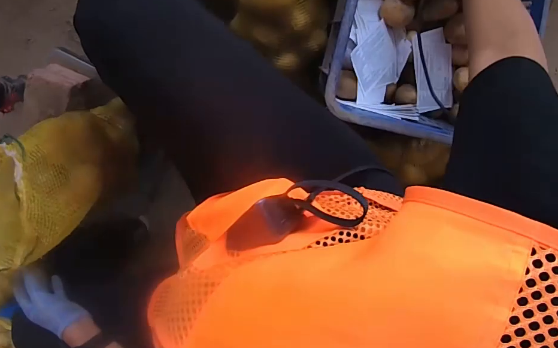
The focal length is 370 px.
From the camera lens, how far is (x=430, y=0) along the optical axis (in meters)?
0.566

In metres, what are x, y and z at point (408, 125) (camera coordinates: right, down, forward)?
(0.202, -0.068, 0.544)

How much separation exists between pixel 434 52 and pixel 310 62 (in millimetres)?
241

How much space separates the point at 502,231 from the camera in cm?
14.6

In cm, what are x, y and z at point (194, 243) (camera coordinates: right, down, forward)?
(-9.8, 8.4, 42.3)

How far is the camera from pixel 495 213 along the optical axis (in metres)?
0.150

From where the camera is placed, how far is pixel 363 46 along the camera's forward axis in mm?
553

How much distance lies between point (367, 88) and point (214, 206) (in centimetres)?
32.7

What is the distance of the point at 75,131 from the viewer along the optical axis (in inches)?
19.55

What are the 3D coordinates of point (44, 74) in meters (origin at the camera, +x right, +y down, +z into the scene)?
(-0.451, -0.172, 0.583)

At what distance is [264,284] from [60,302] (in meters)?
0.371

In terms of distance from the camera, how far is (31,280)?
417 mm

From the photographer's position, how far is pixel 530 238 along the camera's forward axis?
0.464ft

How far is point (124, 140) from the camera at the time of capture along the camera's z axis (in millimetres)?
599

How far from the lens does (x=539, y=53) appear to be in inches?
11.40
